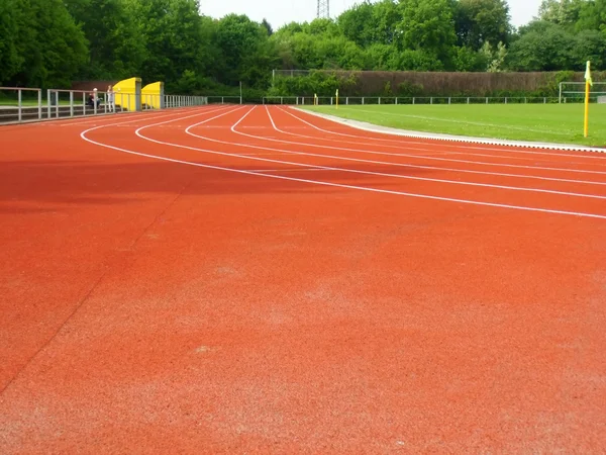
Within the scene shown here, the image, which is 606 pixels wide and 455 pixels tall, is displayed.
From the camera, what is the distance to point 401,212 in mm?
8719

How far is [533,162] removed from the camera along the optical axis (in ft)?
48.6

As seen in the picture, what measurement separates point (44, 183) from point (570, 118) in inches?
1223

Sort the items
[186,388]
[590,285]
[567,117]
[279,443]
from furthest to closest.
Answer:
[567,117]
[590,285]
[186,388]
[279,443]

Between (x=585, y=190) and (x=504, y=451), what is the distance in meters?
8.37

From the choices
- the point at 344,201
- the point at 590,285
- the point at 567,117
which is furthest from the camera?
the point at 567,117

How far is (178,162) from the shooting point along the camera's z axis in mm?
14039

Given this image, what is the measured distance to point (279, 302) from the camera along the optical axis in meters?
5.16

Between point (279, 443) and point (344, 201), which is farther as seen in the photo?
point (344, 201)

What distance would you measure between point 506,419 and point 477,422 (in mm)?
133

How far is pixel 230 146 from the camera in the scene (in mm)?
18172

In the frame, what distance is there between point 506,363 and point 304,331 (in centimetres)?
115

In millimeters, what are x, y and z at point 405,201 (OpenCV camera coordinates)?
(1224, -308, 9539)

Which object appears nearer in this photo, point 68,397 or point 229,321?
point 68,397

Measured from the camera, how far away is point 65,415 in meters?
3.38

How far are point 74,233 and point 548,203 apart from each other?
544 centimetres

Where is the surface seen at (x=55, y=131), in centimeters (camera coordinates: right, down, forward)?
(-704, -271, 2267)

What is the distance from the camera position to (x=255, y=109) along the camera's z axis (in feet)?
205

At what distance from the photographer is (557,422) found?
10.9 feet

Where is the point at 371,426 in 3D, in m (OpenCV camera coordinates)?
(0.28, 0.82, 3.29)

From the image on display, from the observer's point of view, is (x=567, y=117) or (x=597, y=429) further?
(x=567, y=117)

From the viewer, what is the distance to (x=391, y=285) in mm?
5602

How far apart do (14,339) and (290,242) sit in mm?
3169
